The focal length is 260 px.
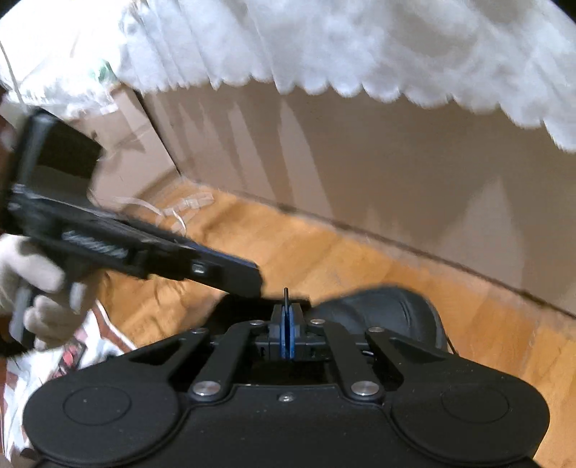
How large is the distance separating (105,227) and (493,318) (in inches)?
12.47

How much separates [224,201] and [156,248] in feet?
1.56

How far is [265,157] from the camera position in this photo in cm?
40.1

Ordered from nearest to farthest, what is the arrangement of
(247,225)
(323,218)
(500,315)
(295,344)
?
1. (295,344)
2. (500,315)
3. (323,218)
4. (247,225)

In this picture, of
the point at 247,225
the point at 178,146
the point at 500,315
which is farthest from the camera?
the point at 178,146

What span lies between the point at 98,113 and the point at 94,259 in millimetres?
710

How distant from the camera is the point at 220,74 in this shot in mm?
265

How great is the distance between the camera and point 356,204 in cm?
32.4

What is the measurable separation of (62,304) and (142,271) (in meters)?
0.09

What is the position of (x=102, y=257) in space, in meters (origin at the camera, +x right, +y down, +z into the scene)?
(-0.087, 0.004, 0.106)

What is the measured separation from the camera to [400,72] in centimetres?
14.5

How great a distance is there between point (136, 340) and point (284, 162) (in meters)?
0.36

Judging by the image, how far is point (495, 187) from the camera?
0.554 feet

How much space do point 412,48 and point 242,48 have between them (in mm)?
203

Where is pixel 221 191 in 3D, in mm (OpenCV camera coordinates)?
(-152, -138, 621)

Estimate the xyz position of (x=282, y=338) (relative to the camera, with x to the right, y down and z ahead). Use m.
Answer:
(-0.001, 0.035, 0.100)

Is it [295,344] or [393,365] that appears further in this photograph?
[295,344]

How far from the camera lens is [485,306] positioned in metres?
0.21

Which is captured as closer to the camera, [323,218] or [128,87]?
[323,218]

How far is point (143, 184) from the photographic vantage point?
2.364ft

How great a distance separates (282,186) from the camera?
0.42 meters

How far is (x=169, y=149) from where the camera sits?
722 mm

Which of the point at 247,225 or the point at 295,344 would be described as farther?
the point at 247,225
